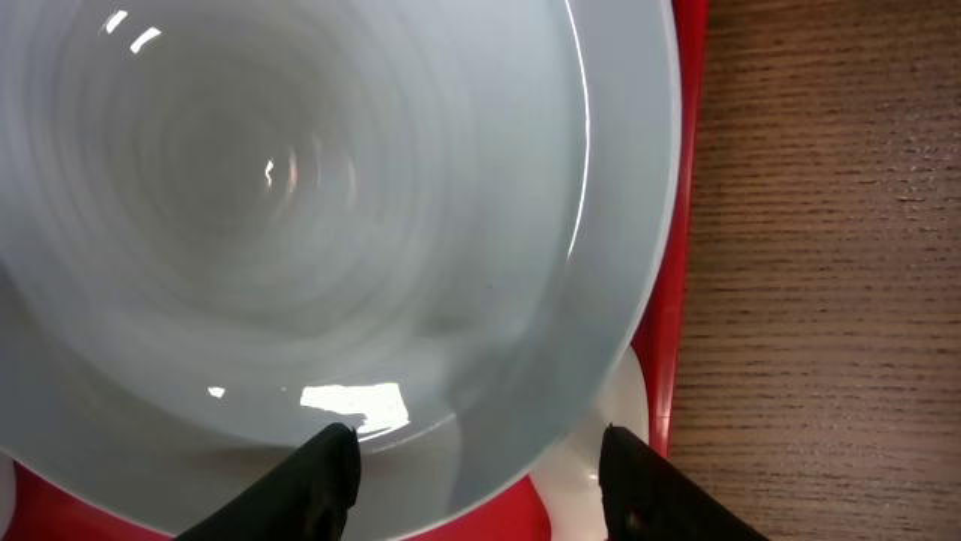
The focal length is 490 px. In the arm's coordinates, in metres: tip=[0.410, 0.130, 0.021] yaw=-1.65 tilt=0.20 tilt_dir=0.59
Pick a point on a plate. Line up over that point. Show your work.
Plate: at (338, 190)
Going straight down, the gripper lands at: (486, 392)
Offset right in the image ≈ -0.034 m
Offset up in the image ≈ 0.046 m
Image right, in the arm's axes = (cos(yaw), sin(yaw)) = (cos(-1.65), sin(-1.65)) = (-0.079, -0.997)
Image up, in the arm's axes = (-sin(yaw), cos(yaw)) = (0.997, -0.079)
Move = offset right × image right + offset up × image up = -0.034 × (-0.079, -0.997) + 0.046 × (0.997, -0.079) = (0.049, 0.030) m
Goal = tip + move = (0.410, 0.130) + (0.049, 0.030) = (0.459, 0.160) m
Distance to move = √(0.049² + 0.030²) = 0.057 m
Lined up to begin with (within 0.02 m)? 0.057 ≥ 0.02, so no
